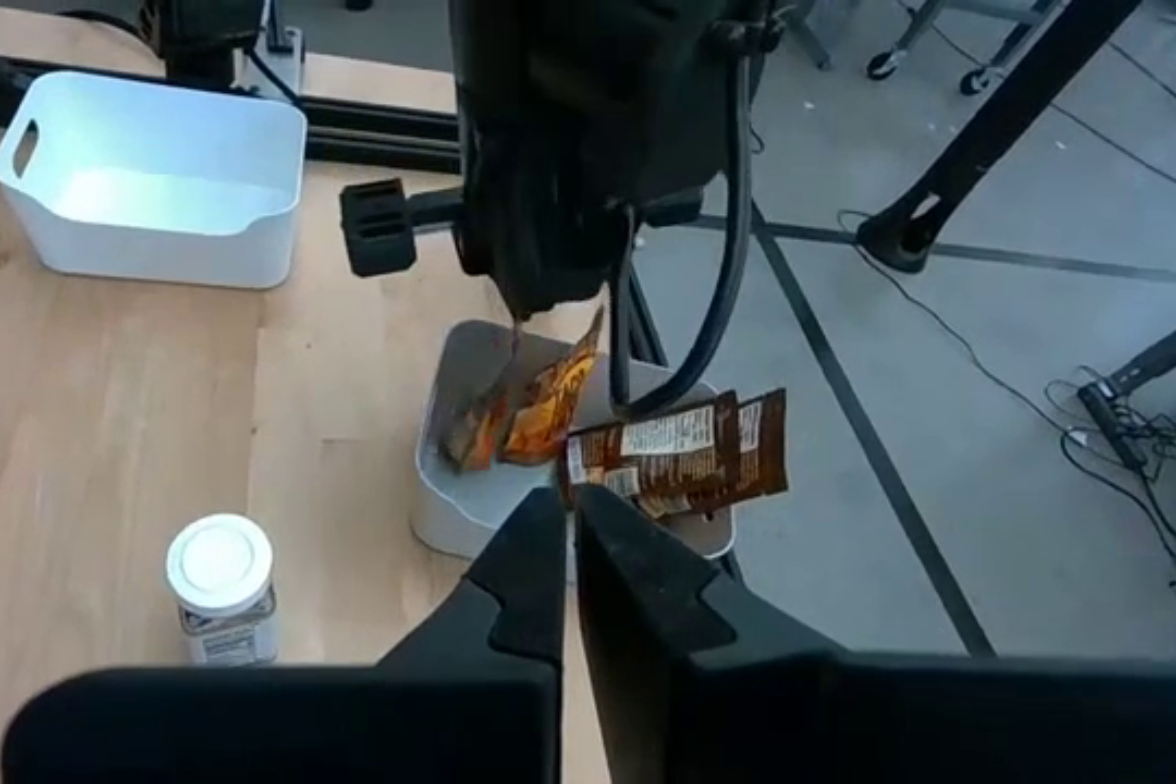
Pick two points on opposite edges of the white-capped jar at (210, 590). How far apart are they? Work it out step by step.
True size ≈ 4.0 cm
Endpoints: (174, 592), (272, 588)
Size in the image = √((272 - 174)² + (592 - 588)²) = 98 px
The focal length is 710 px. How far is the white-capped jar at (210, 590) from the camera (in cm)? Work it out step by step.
Distance = focal length · true size / size in the image = 710 · 4.0 / 98 = 29.0 cm
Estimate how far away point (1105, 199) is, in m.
2.980
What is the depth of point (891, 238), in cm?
230.5
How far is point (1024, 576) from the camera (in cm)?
164.2
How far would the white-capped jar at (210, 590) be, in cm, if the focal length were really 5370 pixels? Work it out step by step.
Distance = focal length · true size / size in the image = 5370 · 4.0 / 98 = 219.2 cm
